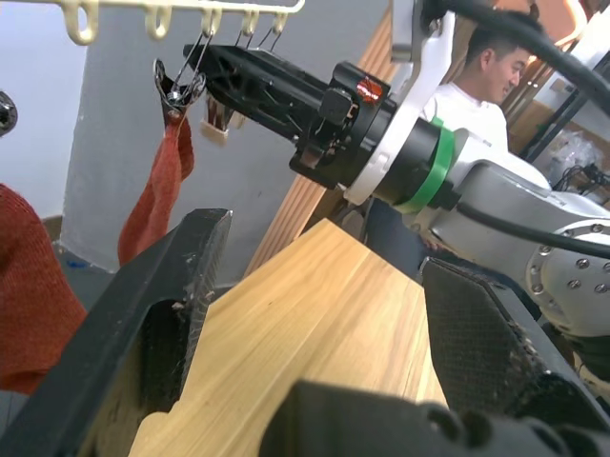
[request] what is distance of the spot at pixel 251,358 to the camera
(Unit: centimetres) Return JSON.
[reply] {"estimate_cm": 36.5}
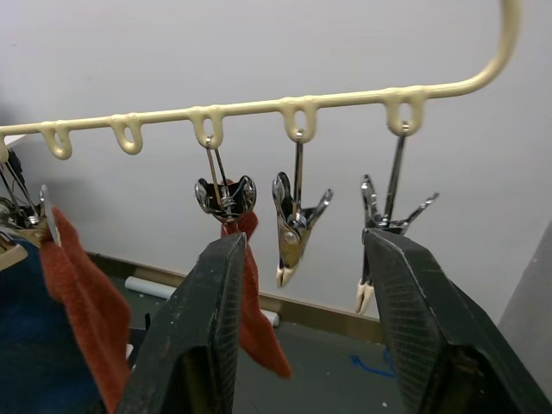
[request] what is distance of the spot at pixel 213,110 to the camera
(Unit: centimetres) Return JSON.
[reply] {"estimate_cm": 18.9}
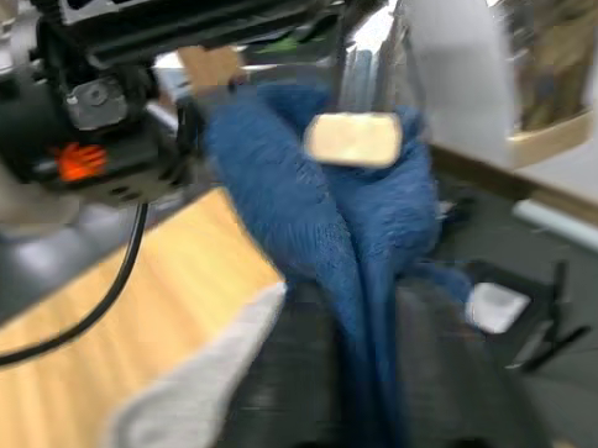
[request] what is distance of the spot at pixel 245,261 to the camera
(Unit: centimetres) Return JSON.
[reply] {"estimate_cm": 43.6}
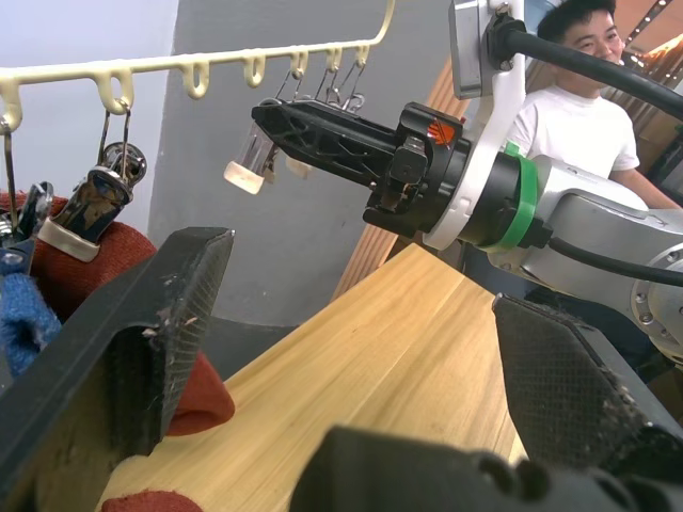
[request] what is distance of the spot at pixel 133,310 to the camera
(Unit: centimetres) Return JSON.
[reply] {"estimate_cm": 6.3}
